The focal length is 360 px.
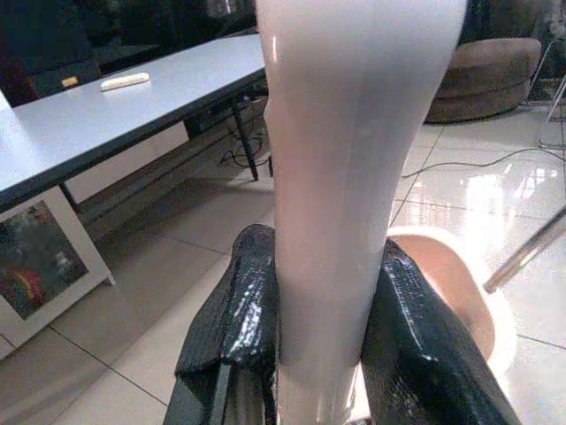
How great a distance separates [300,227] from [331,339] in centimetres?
2.8

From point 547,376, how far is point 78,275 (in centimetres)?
135.2

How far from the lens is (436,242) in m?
0.51

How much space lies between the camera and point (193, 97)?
0.68 m

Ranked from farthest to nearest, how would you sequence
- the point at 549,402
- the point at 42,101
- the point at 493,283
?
the point at 42,101
the point at 549,402
the point at 493,283

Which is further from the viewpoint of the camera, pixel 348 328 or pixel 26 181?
pixel 26 181

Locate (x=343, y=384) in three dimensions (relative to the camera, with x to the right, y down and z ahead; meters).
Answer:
(0.014, 0.042, 0.088)

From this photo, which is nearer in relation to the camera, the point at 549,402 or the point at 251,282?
the point at 251,282

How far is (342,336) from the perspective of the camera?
7.4cm

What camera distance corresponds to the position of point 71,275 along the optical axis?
1.21m

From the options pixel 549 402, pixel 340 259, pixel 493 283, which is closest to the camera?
pixel 340 259

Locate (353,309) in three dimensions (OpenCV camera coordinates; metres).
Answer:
(0.013, 0.019, 0.071)

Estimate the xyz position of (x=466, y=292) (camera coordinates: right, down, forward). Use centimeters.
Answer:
(24.7, 11.0, 49.3)

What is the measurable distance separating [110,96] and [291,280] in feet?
2.98

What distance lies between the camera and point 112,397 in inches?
35.85

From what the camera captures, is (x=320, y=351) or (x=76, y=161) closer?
(x=320, y=351)

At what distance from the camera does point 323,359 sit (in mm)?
77

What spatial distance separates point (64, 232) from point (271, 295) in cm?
131.7

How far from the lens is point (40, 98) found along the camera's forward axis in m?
1.08

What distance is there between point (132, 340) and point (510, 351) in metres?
0.98

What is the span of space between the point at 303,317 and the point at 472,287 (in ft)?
1.59

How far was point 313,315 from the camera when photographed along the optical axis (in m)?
0.07

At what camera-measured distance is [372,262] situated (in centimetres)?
6.6
